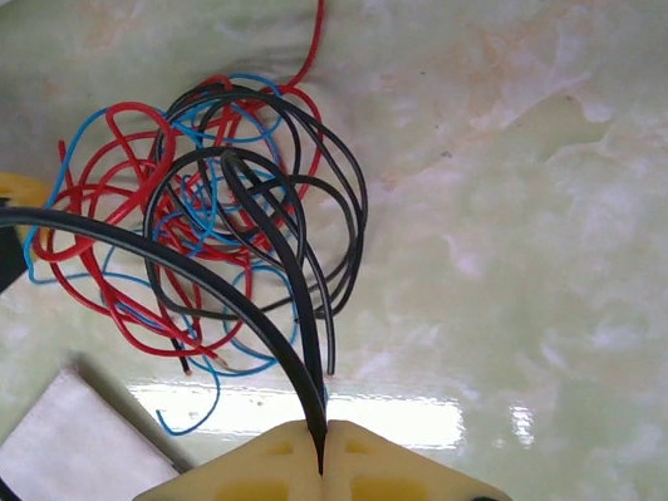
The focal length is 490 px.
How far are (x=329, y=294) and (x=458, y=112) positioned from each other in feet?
0.370

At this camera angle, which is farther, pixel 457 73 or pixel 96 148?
pixel 96 148

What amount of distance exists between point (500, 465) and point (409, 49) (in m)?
0.219

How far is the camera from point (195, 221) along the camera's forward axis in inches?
9.88

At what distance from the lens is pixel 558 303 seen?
9.77 inches

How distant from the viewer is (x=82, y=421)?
0.910ft

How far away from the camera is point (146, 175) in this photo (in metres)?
0.258

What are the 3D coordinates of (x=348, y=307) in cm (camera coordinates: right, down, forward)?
(0.7, 3.0, 26.1)

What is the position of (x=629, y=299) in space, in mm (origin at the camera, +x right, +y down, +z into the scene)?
(144, 24, 244)

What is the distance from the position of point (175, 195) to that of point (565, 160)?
19.3 centimetres

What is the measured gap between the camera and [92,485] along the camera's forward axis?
0.283 meters

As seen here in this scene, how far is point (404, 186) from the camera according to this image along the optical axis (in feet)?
0.826

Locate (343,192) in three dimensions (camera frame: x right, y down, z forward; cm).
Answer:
(0.5, -3.0, 25.4)

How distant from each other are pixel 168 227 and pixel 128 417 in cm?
11.9

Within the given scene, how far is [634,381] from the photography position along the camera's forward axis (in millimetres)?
247

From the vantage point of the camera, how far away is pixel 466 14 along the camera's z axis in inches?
9.45

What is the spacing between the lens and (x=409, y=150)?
0.250 m

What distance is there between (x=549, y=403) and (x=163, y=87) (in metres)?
0.263

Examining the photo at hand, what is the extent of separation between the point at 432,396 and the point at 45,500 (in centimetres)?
24.4

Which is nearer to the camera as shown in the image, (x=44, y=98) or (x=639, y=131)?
(x=639, y=131)

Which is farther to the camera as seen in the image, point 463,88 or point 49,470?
point 49,470
